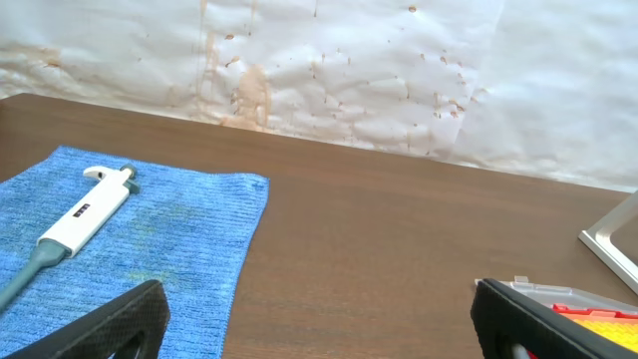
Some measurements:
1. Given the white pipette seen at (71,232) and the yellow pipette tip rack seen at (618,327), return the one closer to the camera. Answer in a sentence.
Pretty sure it's the yellow pipette tip rack.
